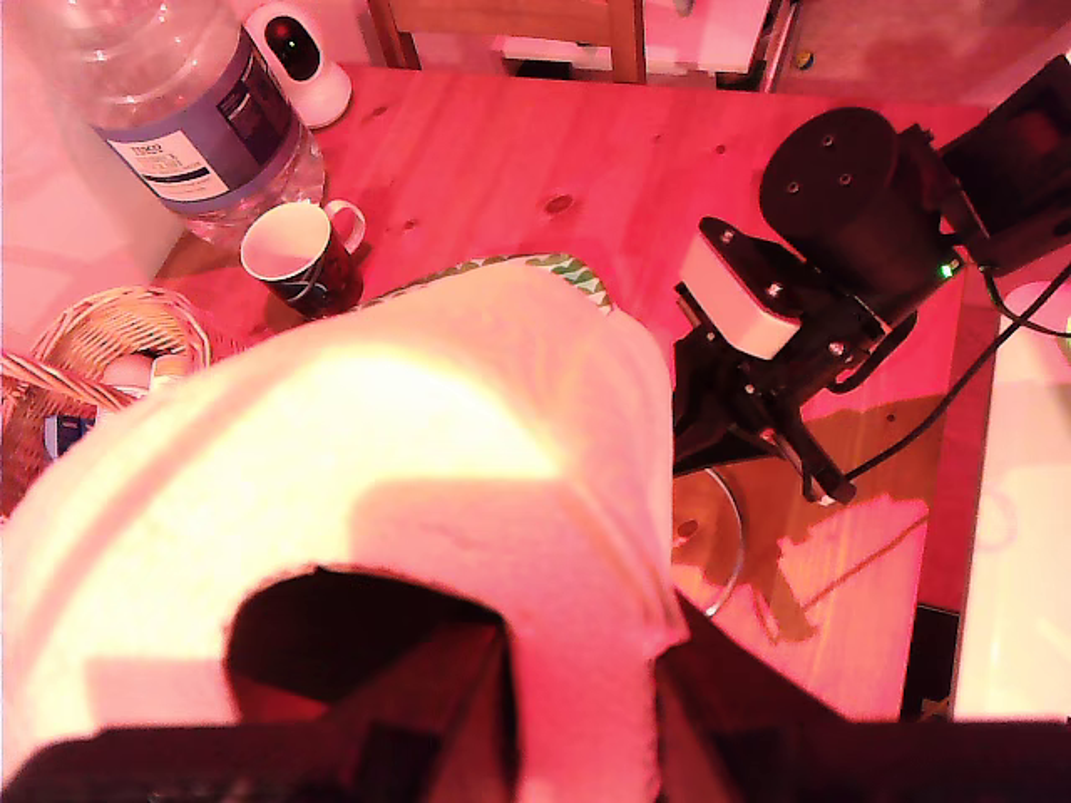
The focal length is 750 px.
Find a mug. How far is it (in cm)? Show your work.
Pixel: (295, 251)
Opposite edges: (302, 201), (302, 313)
Apparent size = 313 - 201 = 112 px
Actual size: about 9.7 cm
Distance = focal length * actual size / apparent size = 750 * 9.7 / 112 = 65.0 cm
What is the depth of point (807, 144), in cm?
34.5
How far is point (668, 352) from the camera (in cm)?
61.0
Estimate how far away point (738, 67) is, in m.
1.25
